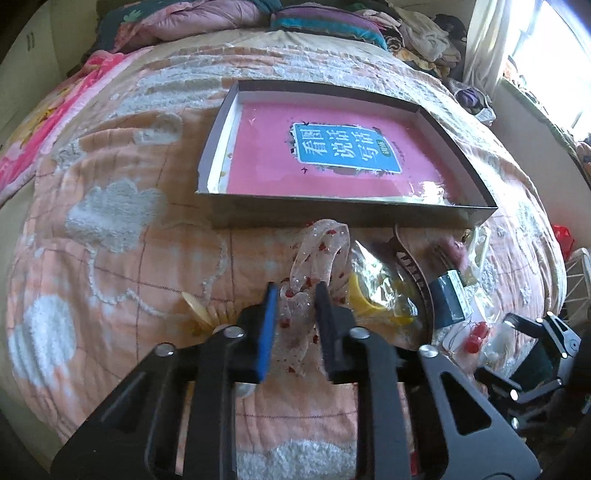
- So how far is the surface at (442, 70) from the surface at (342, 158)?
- Looks like 1.864 m.
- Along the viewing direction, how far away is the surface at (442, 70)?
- 1.136 m or so.
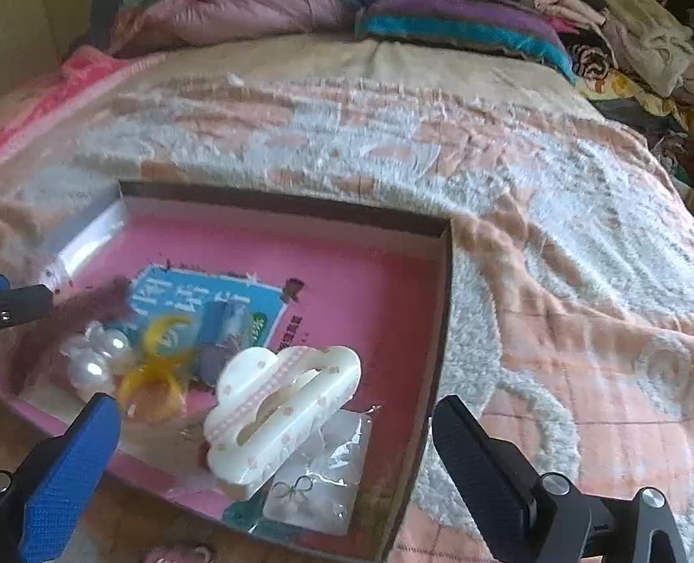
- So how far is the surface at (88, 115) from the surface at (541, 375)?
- Looks like 0.815 m.
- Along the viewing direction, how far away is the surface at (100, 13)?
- 0.942 m or so.
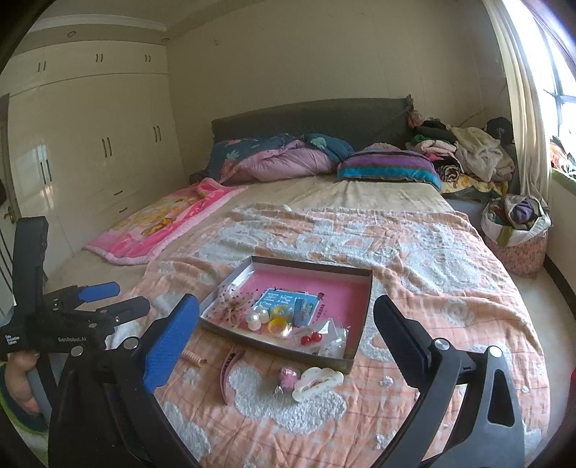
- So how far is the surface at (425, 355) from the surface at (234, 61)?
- Looks like 2.945 m.
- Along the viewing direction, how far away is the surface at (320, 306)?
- 0.414 m or so.
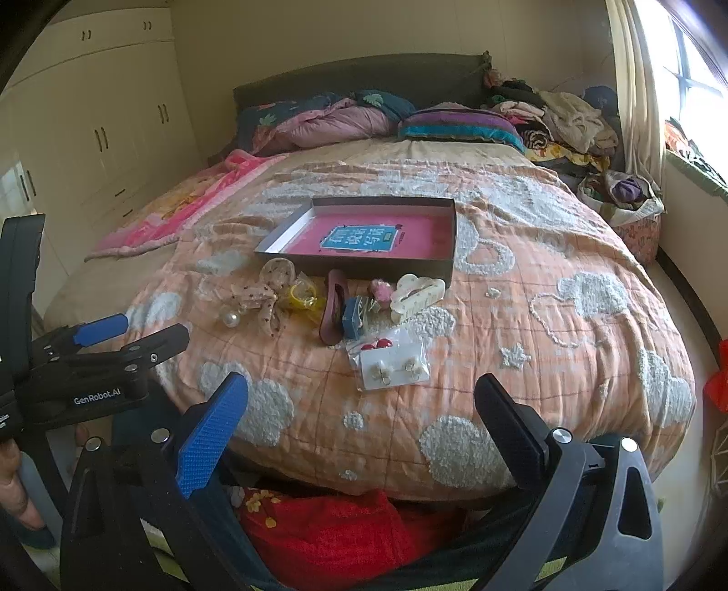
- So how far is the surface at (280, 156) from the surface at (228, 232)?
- Looks like 0.885 m.
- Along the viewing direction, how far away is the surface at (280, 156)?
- 1.256 m or so.
